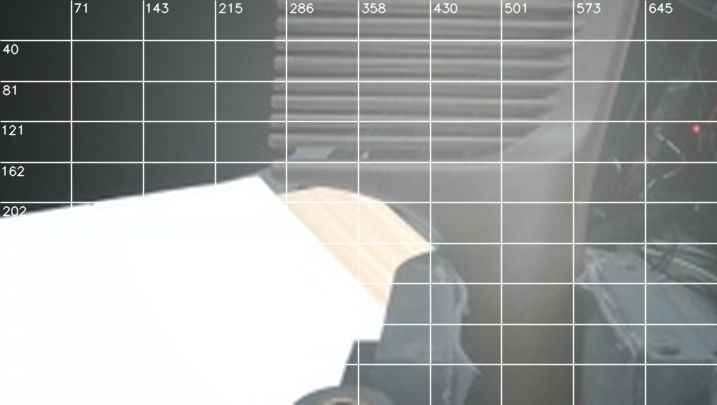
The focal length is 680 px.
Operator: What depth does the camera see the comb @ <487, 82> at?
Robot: 3.2 in.
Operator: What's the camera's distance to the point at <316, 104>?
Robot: 3.4 in.
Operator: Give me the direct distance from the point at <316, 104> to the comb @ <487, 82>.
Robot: 0.8 in.
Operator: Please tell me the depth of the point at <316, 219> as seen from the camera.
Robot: 20.0 in.
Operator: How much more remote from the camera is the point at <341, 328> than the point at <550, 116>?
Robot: 13.0 in.
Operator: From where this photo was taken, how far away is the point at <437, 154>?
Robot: 3.3 in.
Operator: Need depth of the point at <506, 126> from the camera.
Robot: 3.2 in.
